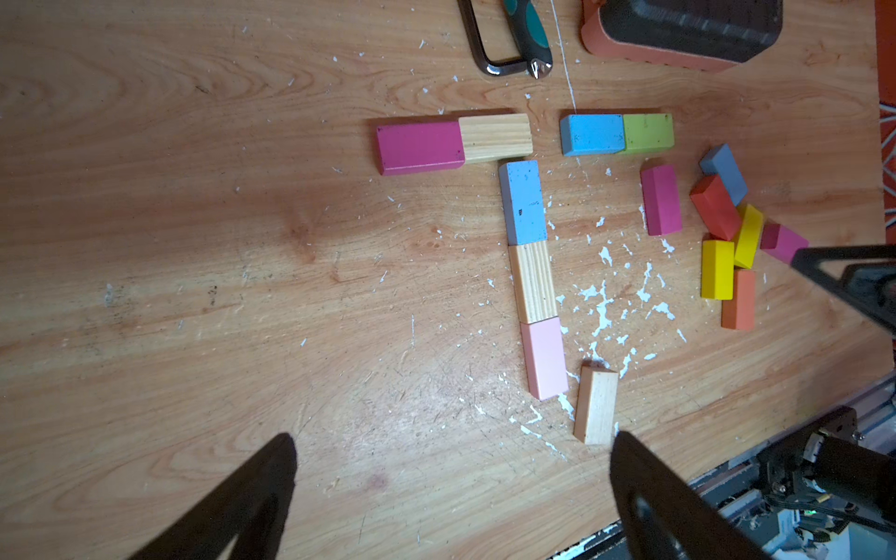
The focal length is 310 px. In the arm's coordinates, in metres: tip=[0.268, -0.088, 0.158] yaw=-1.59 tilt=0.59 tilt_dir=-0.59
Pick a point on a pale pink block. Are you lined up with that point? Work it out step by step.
Pale pink block: pixel (545, 358)
Going straight down, the gripper lands at: (387, 349)
Gap right in the picture ≈ 0.124 m
Gap up in the picture ≈ -0.014 m
Picture right, in the arm's axes = (cos(yaw), sin(yaw)) = (cos(-1.59), sin(-1.59)) = (-0.019, -1.000)
Picture up, in the arm's axes = (-sin(yaw), cos(yaw)) = (1.000, -0.019)
Move = gap right · picture right + gap up · picture up = 0.124 · (-0.019, -1.000) + (-0.014) · (1.000, -0.019) = (-0.016, -0.124) m
New position = tip + move = (0.268, -0.088) + (-0.016, -0.124) = (0.252, -0.212) m
Length of the move = √((-0.016)² + (-0.124)²) = 0.125 m
Lined up (within 0.02 m)? 0.125 ≥ 0.02, so no
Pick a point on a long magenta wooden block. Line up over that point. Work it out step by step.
Long magenta wooden block: pixel (419, 148)
Going straight down, the gripper lands at: (387, 349)
Gap right in the picture ≈ 0.020 m
Gap up in the picture ≈ 0.133 m
Picture right, in the arm's axes = (cos(yaw), sin(yaw)) = (cos(-1.59), sin(-1.59)) = (-0.019, -1.000)
Picture up, in the arm's axes = (-sin(yaw), cos(yaw)) = (1.000, -0.019)
Move = gap right · picture right + gap up · picture up = 0.020 · (-0.019, -1.000) + 0.133 · (1.000, -0.019) = (0.133, -0.023) m
New position = tip + move = (0.268, -0.088) + (0.133, -0.023) = (0.401, -0.111) m
Length of the move = √(0.133² + (-0.023)²) = 0.135 m
Lined up already (within 0.02 m)? 0.135 ≥ 0.02, so no
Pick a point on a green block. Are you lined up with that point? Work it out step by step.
Green block: pixel (648, 132)
Going straight down, the gripper lands at: (387, 349)
Gap right in the picture ≈ 0.236 m
Gap up in the picture ≈ 0.173 m
Picture right, in the arm's axes = (cos(yaw), sin(yaw)) = (cos(-1.59), sin(-1.59)) = (-0.019, -1.000)
Picture up, in the arm's axes = (-sin(yaw), cos(yaw)) = (1.000, -0.019)
Move = gap right · picture right + gap up · picture up = 0.236 · (-0.019, -1.000) + 0.173 · (1.000, -0.019) = (0.169, -0.239) m
New position = tip + move = (0.268, -0.088) + (0.169, -0.239) = (0.437, -0.327) m
Length of the move = √(0.169² + (-0.239)²) = 0.293 m
Lined up (within 0.02 m)? 0.293 ≥ 0.02, so no
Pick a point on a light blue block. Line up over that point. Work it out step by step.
Light blue block: pixel (522, 203)
Going straight down, the gripper lands at: (387, 349)
Gap right in the picture ≈ 0.103 m
Gap up in the picture ≈ 0.103 m
Picture right, in the arm's axes = (cos(yaw), sin(yaw)) = (cos(-1.59), sin(-1.59)) = (-0.019, -1.000)
Picture up, in the arm's axes = (-sin(yaw), cos(yaw)) = (1.000, -0.019)
Move = gap right · picture right + gap up · picture up = 0.103 · (-0.019, -1.000) + 0.103 · (1.000, -0.019) = (0.101, -0.105) m
New position = tip + move = (0.268, -0.088) + (0.101, -0.105) = (0.369, -0.193) m
Length of the move = √(0.101² + (-0.105)²) = 0.146 m
Lined up already (within 0.02 m)? 0.146 ≥ 0.02, so no
